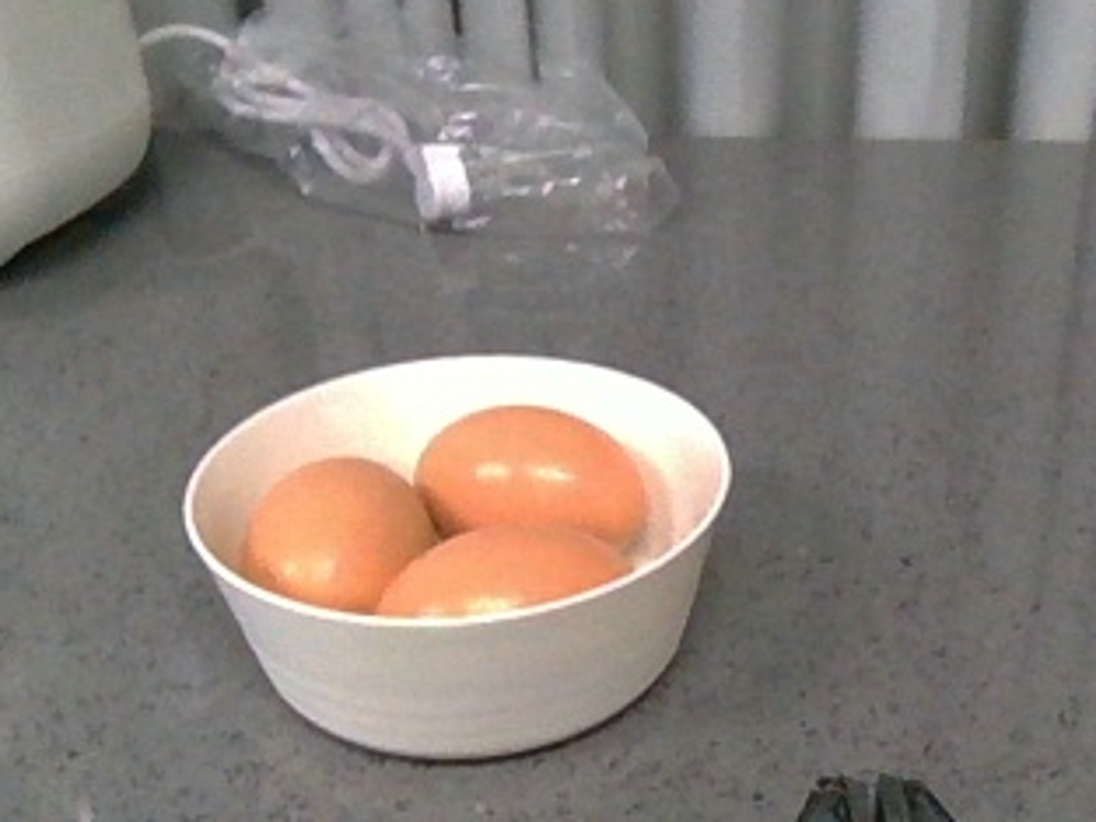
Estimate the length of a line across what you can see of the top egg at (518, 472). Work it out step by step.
Real size ≈ 5.7 cm
Endpoints: (419, 462), (653, 486)
Size in the image = √((653 - 419)² + (486 - 462)²) = 235 px
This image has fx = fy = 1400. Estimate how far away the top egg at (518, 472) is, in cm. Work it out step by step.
Depth = focal length × real size / size in the image = 1400 × 5.7 / 235 = 34.0 cm
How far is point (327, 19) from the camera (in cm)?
65.8
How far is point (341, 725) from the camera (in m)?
0.292
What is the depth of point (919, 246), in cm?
58.6
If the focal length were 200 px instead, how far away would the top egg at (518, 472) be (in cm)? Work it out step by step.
Depth = focal length × real size / size in the image = 200 × 5.7 / 235 = 4.9 cm
